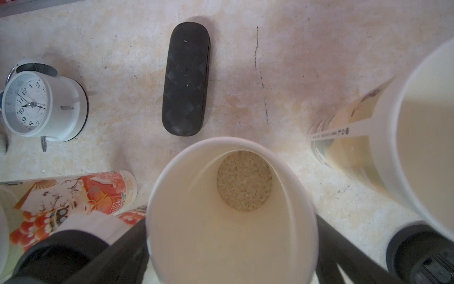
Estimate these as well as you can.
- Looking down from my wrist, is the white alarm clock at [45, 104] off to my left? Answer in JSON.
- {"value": true}
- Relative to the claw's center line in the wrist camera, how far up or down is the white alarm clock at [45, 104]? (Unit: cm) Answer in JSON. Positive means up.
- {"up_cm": 1.7}
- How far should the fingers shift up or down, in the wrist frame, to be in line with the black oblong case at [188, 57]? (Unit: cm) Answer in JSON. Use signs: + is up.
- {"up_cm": 8.4}
